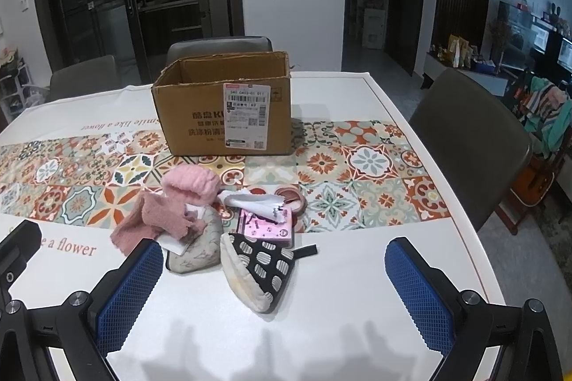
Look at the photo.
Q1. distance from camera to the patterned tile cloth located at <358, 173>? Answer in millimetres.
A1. ~448 mm

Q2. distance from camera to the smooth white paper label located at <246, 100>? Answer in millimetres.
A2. ~421 mm

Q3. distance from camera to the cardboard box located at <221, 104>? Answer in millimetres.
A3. ~426 mm

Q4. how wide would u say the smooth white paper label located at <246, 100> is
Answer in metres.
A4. ~0.071 m

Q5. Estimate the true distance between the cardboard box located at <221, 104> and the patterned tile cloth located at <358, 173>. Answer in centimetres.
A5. ~25.6 cm

